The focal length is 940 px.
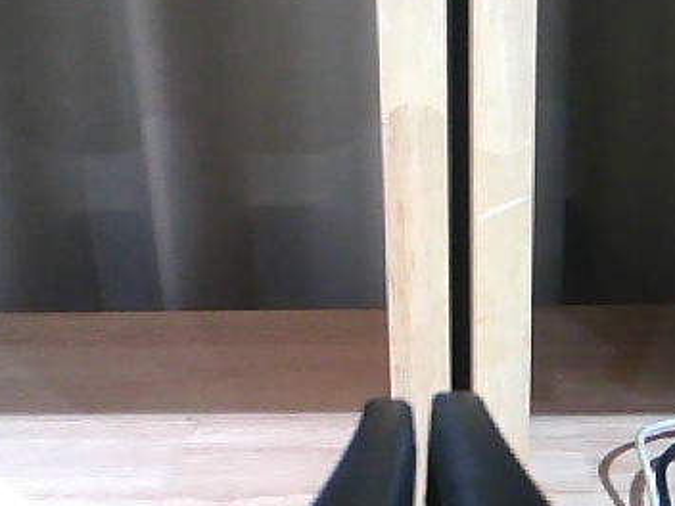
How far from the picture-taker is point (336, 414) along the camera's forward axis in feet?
1.649

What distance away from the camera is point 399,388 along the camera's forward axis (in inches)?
11.20

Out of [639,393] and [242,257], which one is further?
[242,257]

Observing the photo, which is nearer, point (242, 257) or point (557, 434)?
point (557, 434)

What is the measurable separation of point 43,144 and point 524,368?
0.474 meters

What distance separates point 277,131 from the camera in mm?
651

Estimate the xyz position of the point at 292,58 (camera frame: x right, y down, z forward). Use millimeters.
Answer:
(-30, -130, 635)

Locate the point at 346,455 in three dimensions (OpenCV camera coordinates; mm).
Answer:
(1, 21, 101)

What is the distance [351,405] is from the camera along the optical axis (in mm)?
510

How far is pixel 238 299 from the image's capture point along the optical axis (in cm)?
68.4

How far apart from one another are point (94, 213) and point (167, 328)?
11.0 cm

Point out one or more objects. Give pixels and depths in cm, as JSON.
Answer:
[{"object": "curtain", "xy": [119, 56], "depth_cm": 64.4}]

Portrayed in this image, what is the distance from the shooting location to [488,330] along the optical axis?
0.279 metres

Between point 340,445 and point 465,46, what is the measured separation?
0.273 m

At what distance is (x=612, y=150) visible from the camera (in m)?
0.618

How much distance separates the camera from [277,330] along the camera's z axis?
0.612m

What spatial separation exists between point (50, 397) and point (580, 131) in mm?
364

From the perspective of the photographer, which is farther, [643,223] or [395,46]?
[643,223]
